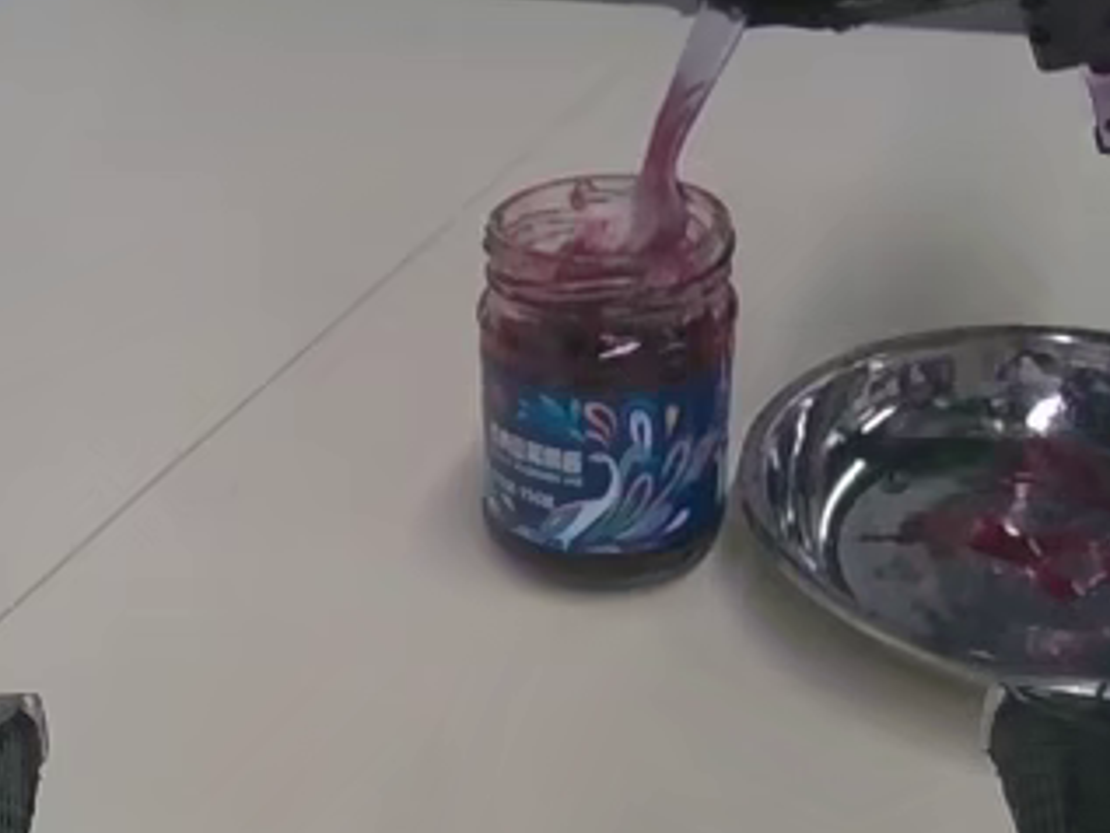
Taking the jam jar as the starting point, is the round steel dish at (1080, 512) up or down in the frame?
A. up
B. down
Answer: B
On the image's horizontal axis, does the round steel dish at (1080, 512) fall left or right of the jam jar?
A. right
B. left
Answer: A
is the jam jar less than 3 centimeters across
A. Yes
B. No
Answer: B
